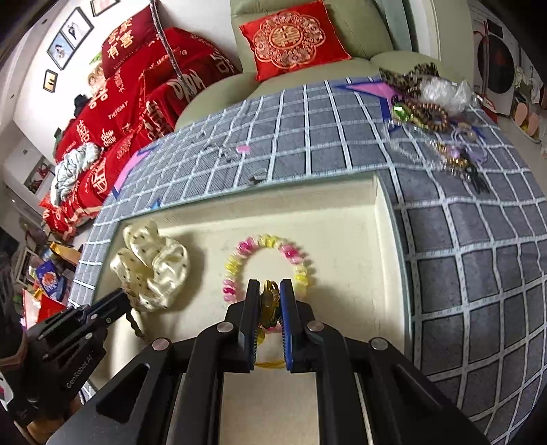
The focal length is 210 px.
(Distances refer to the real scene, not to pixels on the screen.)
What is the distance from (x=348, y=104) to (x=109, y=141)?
2.010 meters

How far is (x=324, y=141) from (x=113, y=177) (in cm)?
136.4

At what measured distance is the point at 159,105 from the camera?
680mm

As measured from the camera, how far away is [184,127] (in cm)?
40.2

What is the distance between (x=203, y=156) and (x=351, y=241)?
24.1cm

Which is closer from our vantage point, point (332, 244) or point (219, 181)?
point (332, 244)

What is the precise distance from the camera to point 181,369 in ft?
0.199

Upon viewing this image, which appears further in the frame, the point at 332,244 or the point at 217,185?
the point at 217,185

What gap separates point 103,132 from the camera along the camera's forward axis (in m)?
1.304

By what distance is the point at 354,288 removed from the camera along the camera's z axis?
126 mm

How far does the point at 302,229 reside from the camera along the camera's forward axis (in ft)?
0.529

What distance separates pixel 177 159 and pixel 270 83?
0.599 metres

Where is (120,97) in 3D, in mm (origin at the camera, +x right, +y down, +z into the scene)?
(-1183, -1095, 1096)

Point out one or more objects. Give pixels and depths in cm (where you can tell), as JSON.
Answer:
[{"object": "red-covered sofa", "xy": [137, 86], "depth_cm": 103.4}, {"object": "cream polka-dot scrunchie", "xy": [154, 267], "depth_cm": 16.8}, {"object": "pink-and-yellow bead bracelet", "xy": [267, 264]}, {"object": "cream tray", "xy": [362, 212], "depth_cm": 15.0}, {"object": "yellow bracelet", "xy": [268, 305]}]

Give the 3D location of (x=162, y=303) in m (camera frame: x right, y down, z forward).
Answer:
(-0.091, 0.060, 0.160)

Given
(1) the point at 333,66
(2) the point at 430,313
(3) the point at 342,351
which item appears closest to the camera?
(3) the point at 342,351

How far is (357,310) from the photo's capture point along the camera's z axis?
11.8 centimetres

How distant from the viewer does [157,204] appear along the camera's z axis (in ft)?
0.883
